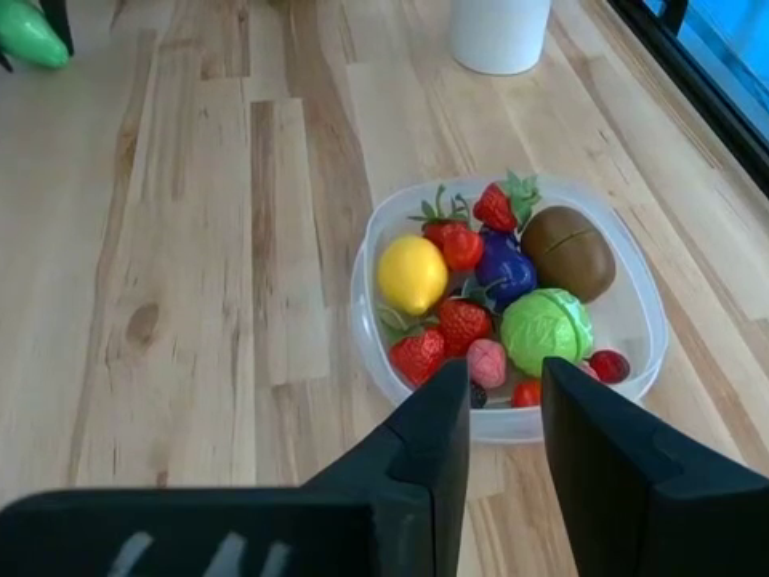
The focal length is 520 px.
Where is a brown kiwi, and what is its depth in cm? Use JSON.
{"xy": [571, 254], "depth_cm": 31.1}
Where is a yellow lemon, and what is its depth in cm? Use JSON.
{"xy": [410, 274], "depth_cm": 30.4}
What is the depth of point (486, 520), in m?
0.266
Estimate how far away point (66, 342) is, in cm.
30.6
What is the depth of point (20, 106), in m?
0.429
